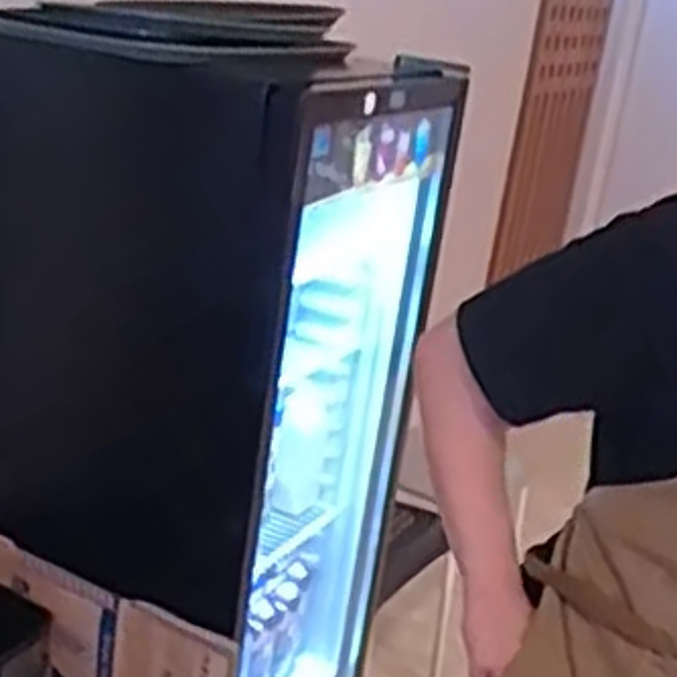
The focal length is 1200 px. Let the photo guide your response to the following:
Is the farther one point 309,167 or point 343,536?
point 343,536

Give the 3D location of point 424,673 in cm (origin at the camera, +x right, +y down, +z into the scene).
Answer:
(19.1, 74.7, 267.5)

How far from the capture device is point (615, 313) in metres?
1.143

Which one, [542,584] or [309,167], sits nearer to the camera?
[542,584]

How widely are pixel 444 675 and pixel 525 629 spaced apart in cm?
155.0

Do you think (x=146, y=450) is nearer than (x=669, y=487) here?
No

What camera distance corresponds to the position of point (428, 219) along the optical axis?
187.9 centimetres

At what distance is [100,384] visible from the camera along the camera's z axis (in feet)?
5.362

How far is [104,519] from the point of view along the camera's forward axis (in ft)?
5.452

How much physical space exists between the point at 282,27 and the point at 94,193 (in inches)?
12.98

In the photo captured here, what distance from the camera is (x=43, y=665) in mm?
1596

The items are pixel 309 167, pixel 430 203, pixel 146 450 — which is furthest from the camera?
pixel 430 203

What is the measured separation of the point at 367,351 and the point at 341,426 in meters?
0.134

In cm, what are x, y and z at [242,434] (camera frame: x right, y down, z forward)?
(-12.9, 12.8, 159.3)

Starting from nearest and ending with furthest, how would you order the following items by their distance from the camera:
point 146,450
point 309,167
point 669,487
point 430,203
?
point 669,487
point 309,167
point 146,450
point 430,203

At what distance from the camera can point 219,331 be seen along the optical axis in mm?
1540

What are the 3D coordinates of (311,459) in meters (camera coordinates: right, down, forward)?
(-0.044, 0.192, 1.913)

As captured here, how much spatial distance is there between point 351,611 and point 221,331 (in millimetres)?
731

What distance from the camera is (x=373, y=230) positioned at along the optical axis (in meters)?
1.763

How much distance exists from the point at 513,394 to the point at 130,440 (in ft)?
2.129

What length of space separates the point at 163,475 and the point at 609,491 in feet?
2.238

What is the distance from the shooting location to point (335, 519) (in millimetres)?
1975

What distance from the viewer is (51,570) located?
158.9 cm
